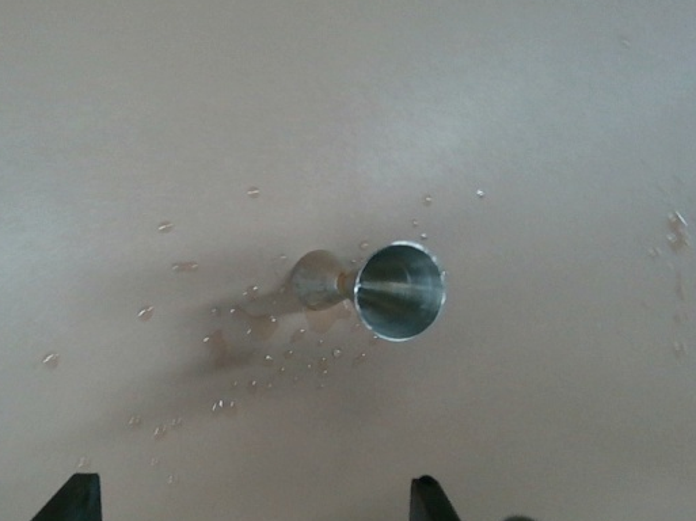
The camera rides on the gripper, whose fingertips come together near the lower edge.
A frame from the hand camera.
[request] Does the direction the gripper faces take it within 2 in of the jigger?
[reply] No.
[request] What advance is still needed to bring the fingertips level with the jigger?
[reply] 4.4 in.
